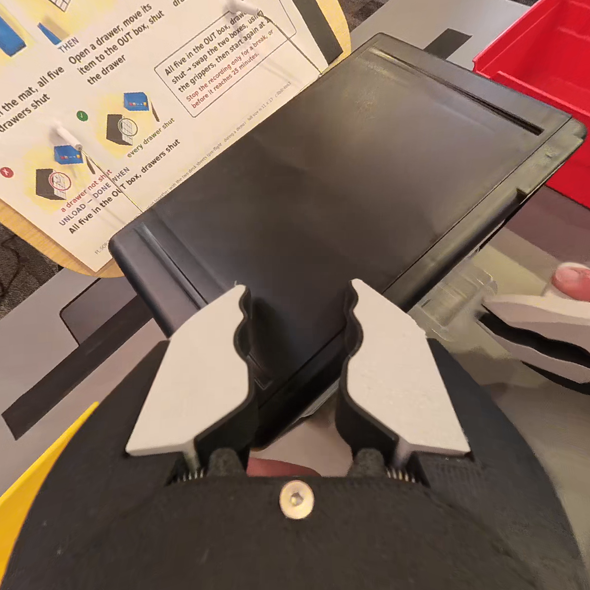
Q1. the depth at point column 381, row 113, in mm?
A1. It's 186 millimeters away.

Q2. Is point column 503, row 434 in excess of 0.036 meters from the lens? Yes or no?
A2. Yes

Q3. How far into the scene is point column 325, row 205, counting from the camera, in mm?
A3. Looks like 165 millimeters.

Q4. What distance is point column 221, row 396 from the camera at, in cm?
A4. Estimated at 7.1 centimeters.

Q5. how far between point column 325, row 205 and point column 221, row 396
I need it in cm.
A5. About 12.8 centimeters.

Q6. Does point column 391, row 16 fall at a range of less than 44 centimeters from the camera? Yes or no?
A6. No

